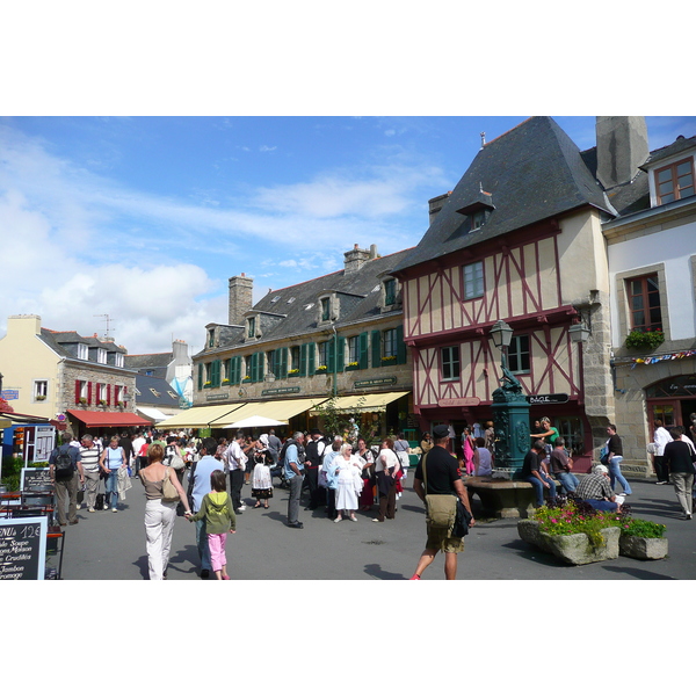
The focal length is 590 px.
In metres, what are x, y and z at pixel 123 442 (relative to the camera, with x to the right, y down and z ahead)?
(-8.24, 3.47, 21.53)

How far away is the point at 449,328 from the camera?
17.8 metres

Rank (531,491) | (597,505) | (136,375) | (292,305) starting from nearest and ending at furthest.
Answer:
(597,505) < (531,491) < (292,305) < (136,375)

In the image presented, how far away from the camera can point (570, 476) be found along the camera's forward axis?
916cm

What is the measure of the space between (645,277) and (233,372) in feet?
64.1

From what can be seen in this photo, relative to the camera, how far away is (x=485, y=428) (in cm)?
1731

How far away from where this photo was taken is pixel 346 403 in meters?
21.3

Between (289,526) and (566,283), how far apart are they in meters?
9.66

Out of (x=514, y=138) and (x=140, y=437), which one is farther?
(x=514, y=138)

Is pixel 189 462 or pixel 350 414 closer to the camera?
pixel 189 462

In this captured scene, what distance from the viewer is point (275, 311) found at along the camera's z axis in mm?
30109

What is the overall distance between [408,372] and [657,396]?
8.07 meters

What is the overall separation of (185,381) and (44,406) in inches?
668

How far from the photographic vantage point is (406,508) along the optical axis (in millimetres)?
10758

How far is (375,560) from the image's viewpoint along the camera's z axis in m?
6.72

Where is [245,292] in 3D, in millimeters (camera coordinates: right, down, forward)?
(-5710, -3065, 32625)

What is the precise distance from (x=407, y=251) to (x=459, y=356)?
8126 millimetres

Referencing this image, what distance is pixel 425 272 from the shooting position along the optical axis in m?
18.9

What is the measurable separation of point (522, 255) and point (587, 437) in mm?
5083

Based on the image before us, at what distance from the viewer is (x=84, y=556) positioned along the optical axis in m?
7.08

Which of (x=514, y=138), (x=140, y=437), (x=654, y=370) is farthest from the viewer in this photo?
(x=514, y=138)

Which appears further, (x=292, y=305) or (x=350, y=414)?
(x=292, y=305)

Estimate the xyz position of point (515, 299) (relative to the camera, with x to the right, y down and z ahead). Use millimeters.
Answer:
(4568, -1312, 15984)
